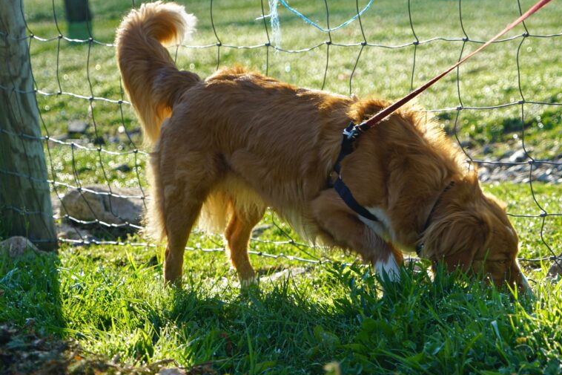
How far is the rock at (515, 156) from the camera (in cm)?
787.1
